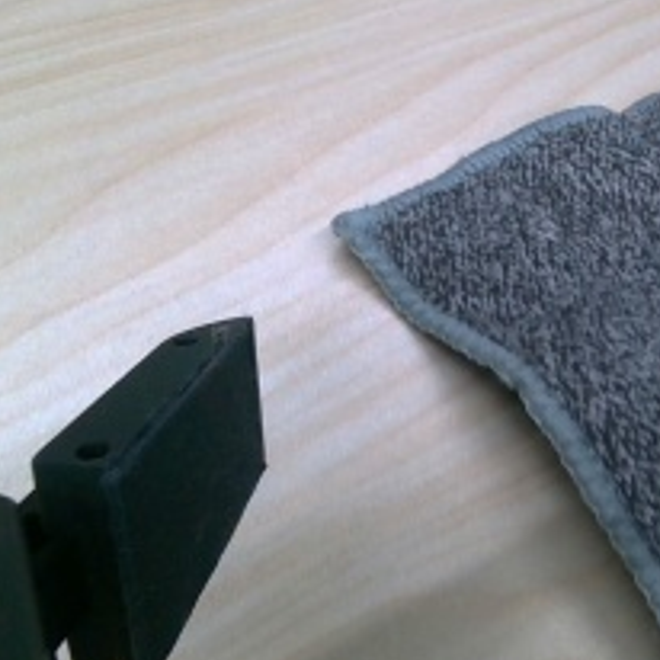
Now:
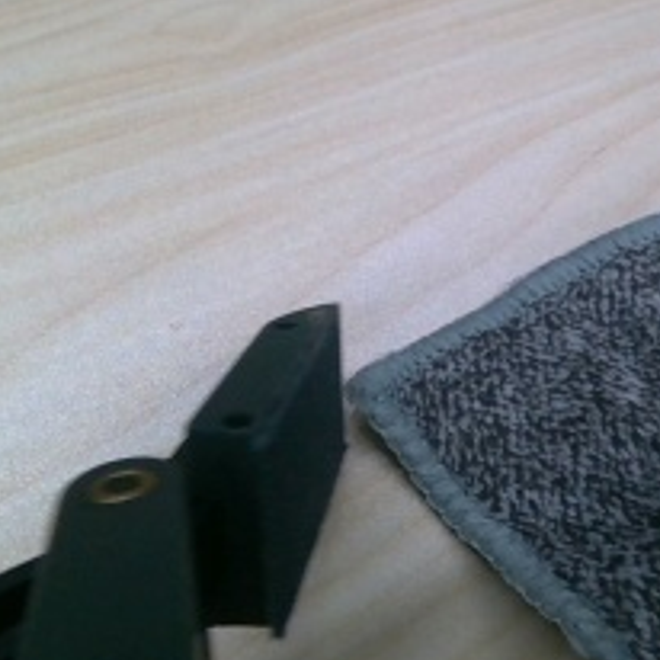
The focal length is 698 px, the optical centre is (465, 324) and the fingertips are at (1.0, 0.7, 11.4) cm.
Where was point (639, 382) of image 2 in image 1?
[555, 227]
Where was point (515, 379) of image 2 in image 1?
[460, 221]
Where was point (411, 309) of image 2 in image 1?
[381, 177]
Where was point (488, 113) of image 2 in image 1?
[440, 41]
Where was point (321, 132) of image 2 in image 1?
[307, 54]
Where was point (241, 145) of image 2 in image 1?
[242, 63]
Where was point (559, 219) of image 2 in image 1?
[496, 117]
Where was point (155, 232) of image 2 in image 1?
[178, 123]
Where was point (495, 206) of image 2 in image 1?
[445, 107]
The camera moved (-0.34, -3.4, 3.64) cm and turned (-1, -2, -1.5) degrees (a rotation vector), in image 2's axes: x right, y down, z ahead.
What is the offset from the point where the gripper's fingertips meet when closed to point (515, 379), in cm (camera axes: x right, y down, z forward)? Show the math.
Match in image 1: (460, 221)
Lens distortion: small
Without the rotation = (460, 221) rotated by (1, 2, 1.5) degrees = (487, 209)
Disparity in y = 209 − 379 = -170 px
Pixels from centre = 209 − 324 = -115 px
Depth = (focal length × move down − pixels from centre × move ahead) ÷ disparity = (698 × (-3.4) − (-115) × 3.64) ÷ (-170) = (-2373.2 − (-418.6)) ÷ (-170) = -1954.6 ÷ (-170) = 11.5 cm
Right of the camera = (x − centre x) × depth ÷ focal length = (515 − 465) × 11.5 ÷ 698 = 0.8 cm
Down from the camera = (y − centre y) × depth ÷ focal length = (379 − 324) × 11.5 ÷ 698 = 0.9 cm
From the fingertips = (right, down, depth) − fingertips = (0.8, 0.9, 11.5) − (1.0, 0.7, 11.4) = (-0.2, 0.2, 0.1) cm
Between the fingers? yes
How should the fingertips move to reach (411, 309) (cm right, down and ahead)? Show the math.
Match in image 1: (381, 177)
Lens distortion: small
Without the rotation = (381, 177) rotated by (1, 2, 1.5) degrees = (409, 163)
Disparity in y = 163 − 309 = -146 px
Pixels from centre = 163 − 324 = -161 px
Depth = (focal length × move down − pixels from centre × move ahead) ÷ disparity = (698 × (-3.4) − (-161) × 3.64) ÷ (-146) = (-2373.2 − (-586.04)) ÷ (-146) = -1787.16 ÷ (-146) = 12.2 cm
Right of the camera = (x − centre x) × depth ÷ focal length = (411 − 465) × 12.2 ÷ 698 = -0.9 cm
Down from the camera = (y − centre y) × depth ÷ focal length = (309 − 324) × 12.2 ÷ 698 = -0.3 cm
From the fingertips = (right, down, depth) − fingertips = (-0.9, -0.3, 12.2) − (1.0, 0.7, 11.4) = (-1.9, -1.0, 0.8) cm
Between the fingers? maybe
